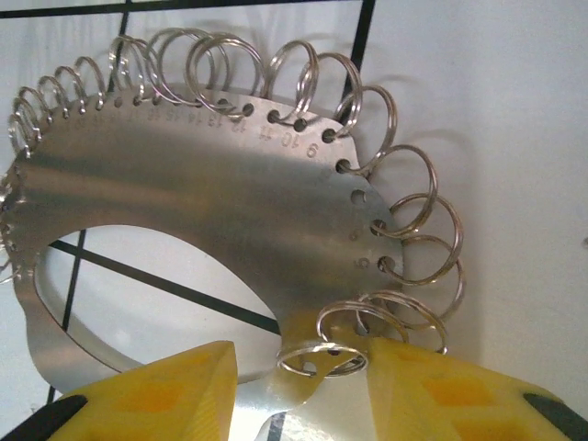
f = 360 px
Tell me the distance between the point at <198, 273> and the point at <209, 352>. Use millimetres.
42
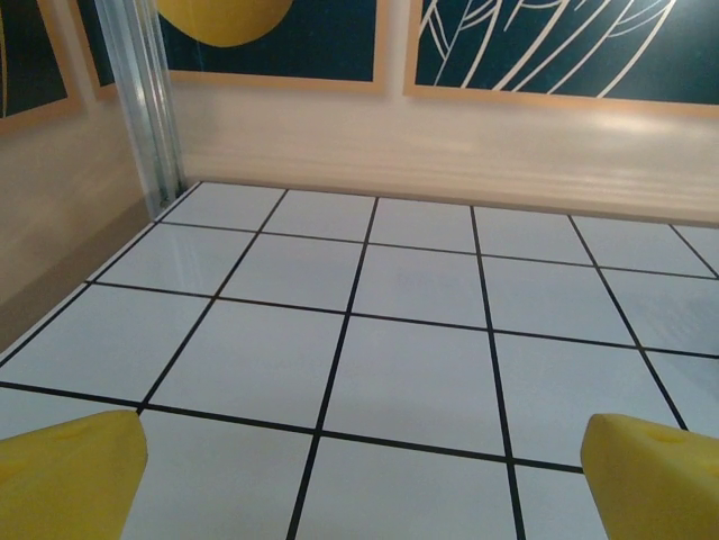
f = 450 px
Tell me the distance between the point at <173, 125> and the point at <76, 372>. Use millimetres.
321
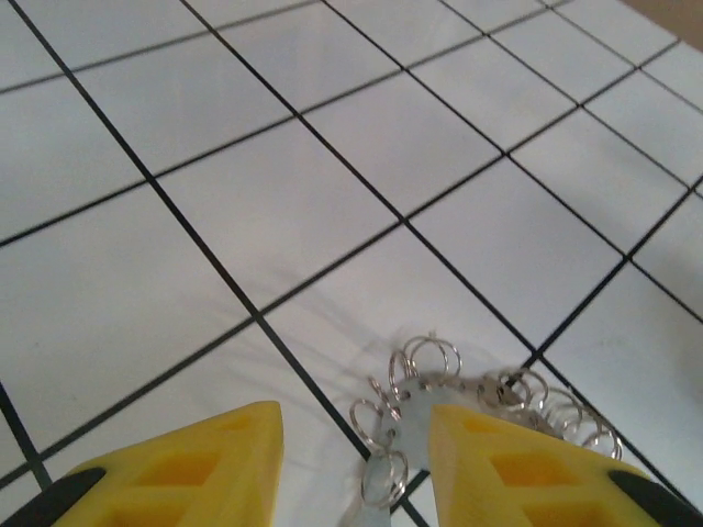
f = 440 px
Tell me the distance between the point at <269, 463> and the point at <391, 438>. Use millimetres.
114
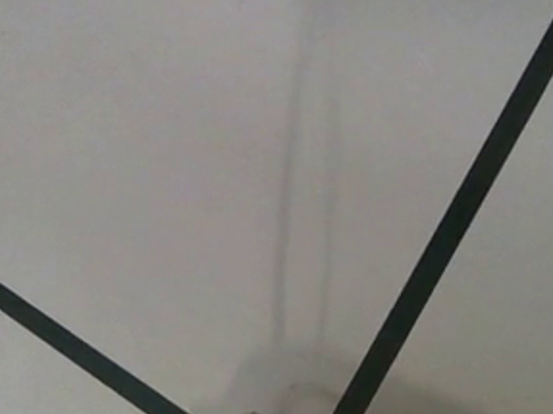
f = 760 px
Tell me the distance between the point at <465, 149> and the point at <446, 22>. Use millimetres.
20
